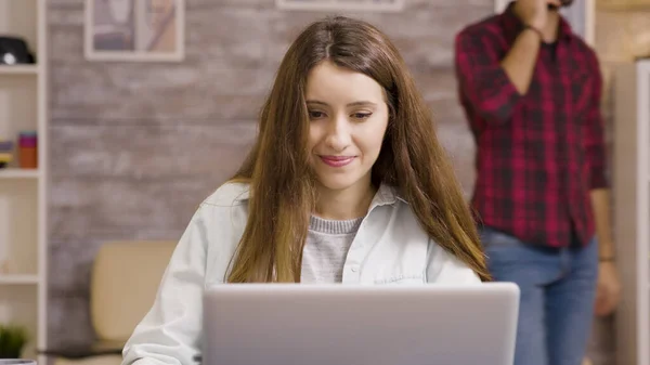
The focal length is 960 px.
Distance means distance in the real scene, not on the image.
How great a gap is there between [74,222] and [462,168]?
169 centimetres

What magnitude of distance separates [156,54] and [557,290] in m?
1.95

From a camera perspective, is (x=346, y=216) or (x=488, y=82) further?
(x=488, y=82)

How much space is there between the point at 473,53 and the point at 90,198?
1.76 m

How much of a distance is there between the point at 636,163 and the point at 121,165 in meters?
2.20

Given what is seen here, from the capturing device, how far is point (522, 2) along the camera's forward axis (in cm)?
411

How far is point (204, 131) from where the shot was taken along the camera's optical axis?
414cm

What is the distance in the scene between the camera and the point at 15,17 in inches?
164

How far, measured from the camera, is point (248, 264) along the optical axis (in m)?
1.67

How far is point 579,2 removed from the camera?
13.9ft

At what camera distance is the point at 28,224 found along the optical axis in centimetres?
411

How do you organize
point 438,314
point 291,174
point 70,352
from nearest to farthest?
point 438,314 < point 291,174 < point 70,352

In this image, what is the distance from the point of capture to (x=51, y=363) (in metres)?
3.99

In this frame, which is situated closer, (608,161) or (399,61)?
(399,61)

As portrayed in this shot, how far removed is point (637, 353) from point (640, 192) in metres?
0.69

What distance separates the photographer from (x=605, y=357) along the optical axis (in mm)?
4301

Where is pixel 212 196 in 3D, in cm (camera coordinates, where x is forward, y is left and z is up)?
(176, 21, -3)

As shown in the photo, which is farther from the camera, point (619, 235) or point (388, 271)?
point (619, 235)

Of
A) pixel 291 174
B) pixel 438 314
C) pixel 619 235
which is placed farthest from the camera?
pixel 619 235

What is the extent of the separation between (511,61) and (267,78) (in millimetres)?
1046

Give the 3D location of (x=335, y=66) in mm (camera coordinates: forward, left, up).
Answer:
(1714, -18, 207)

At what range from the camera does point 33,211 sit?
411 cm

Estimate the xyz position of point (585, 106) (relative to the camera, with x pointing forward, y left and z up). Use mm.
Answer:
(4113, -1117, 325)
